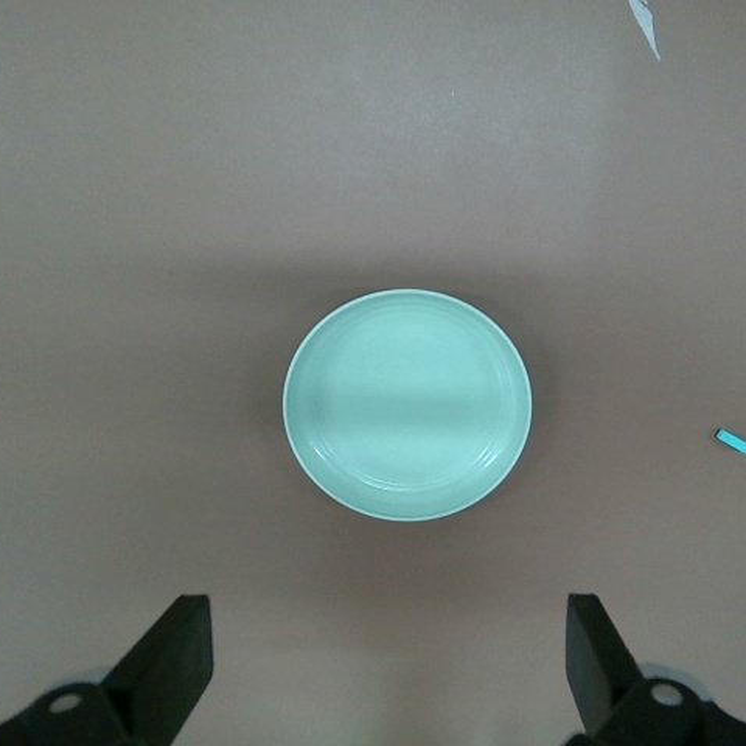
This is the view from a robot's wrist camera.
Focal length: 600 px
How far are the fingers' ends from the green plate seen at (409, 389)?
About 34.2 centimeters from the green plate.
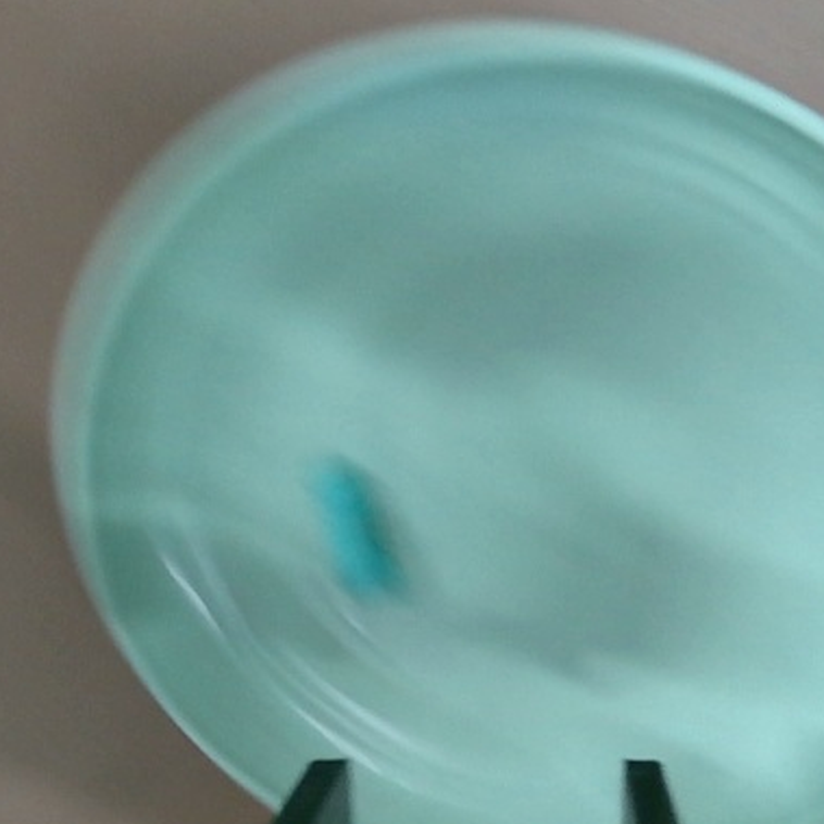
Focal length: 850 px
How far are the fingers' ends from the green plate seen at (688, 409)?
About 9.0 centimeters from the green plate.
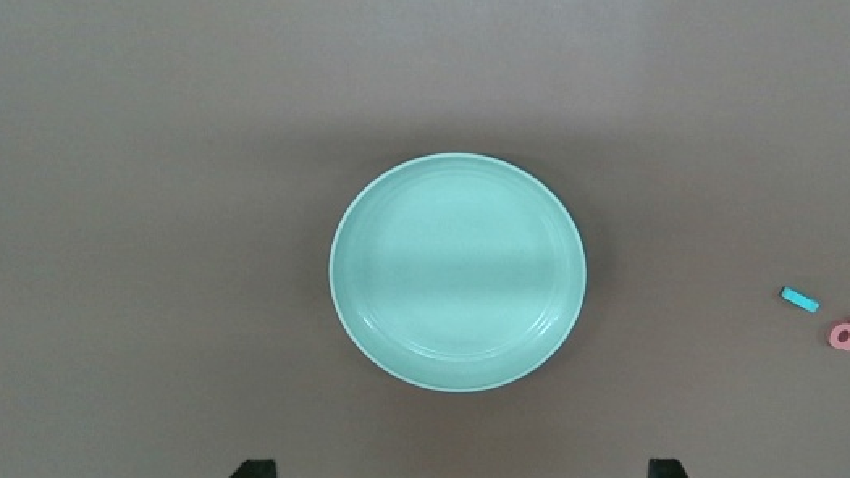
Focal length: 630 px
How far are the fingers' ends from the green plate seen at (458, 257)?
About 34.6 centimeters from the green plate.
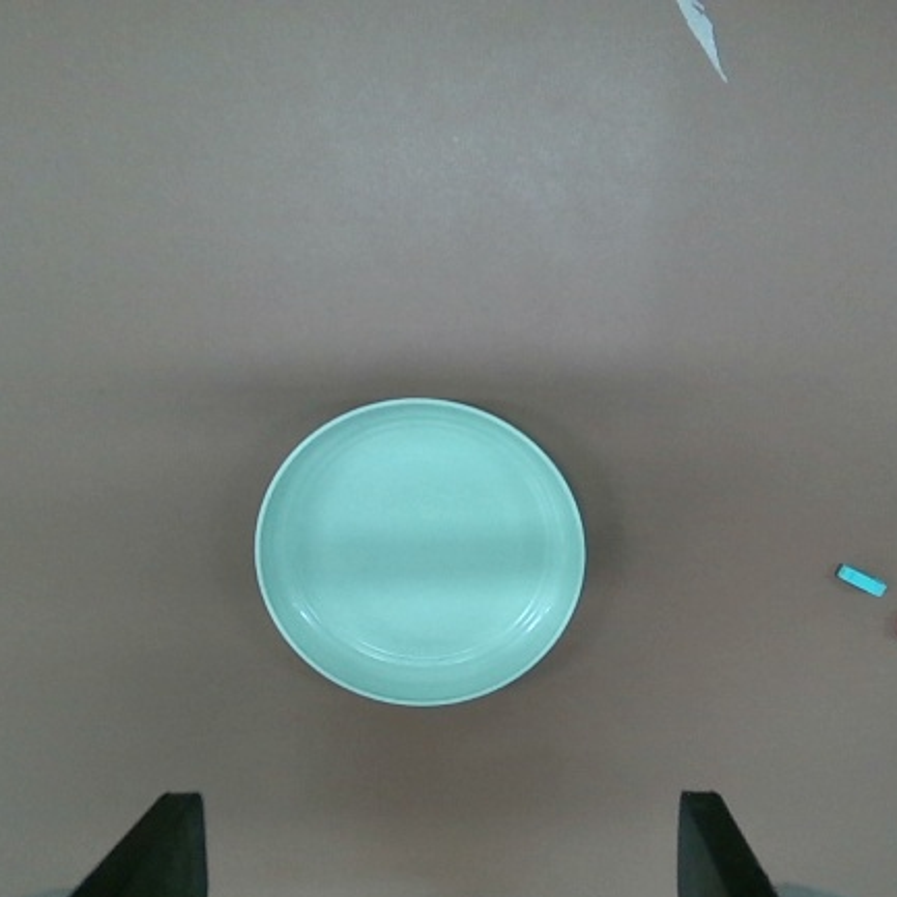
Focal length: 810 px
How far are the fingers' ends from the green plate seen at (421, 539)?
About 34.6 centimeters from the green plate.
